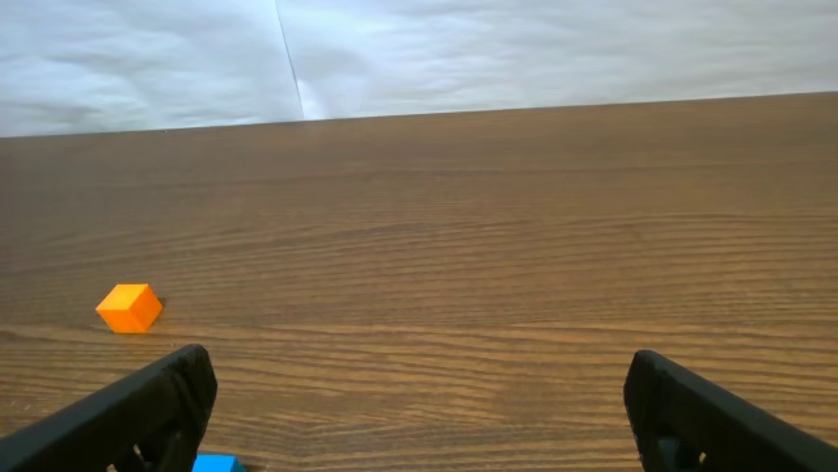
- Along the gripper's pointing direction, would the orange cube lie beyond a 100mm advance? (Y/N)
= Y
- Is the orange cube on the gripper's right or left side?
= left
